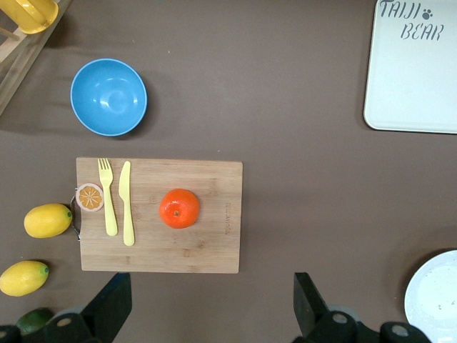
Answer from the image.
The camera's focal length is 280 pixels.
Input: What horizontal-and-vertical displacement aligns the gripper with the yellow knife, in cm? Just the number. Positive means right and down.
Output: (-20.1, -1.4)
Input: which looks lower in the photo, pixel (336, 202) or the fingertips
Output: the fingertips
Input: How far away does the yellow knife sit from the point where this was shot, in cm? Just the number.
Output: 54.9
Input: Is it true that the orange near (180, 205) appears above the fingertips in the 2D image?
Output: yes
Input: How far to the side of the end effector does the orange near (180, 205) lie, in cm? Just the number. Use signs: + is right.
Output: -8.2
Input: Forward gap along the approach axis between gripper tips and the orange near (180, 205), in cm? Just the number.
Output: 33.9
